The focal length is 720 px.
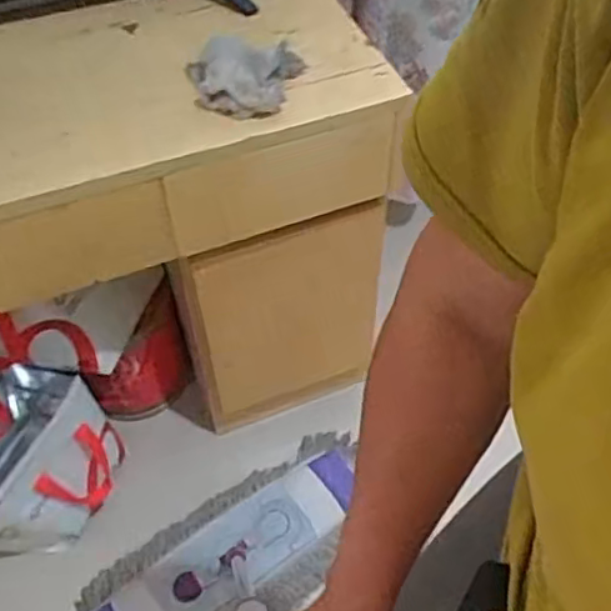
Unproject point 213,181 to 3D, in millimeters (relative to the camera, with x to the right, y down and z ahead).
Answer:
(-113, -152, 888)

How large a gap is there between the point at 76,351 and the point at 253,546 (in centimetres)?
44.6

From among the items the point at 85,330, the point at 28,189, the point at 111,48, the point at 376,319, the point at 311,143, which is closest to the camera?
the point at 28,189

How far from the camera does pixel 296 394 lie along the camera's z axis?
4.542 feet

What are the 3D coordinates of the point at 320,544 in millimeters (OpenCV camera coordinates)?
(27, 419, 1293)

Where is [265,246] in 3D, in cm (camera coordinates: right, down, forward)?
(-5.6, -8.4, 102.6)

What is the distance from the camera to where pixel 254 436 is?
4.718ft

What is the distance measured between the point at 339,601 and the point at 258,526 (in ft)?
2.945

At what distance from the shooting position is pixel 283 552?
128.1 cm

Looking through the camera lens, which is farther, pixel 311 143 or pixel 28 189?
pixel 311 143

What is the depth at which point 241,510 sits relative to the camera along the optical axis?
1.326 meters

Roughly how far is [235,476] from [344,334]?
0.369 m

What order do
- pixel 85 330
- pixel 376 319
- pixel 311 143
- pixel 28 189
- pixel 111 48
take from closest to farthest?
pixel 28 189 < pixel 311 143 < pixel 111 48 < pixel 85 330 < pixel 376 319

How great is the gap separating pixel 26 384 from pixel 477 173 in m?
1.249

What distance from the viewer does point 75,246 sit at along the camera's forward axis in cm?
89.2

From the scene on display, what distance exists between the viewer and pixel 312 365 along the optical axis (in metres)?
1.343

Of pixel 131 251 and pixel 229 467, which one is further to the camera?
pixel 229 467

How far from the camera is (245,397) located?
4.318ft

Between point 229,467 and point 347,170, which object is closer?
point 347,170

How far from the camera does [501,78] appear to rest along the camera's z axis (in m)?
0.266

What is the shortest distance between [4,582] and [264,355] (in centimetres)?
64.7

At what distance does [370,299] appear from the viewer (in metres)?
1.277

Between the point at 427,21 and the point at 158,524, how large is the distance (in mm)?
1066
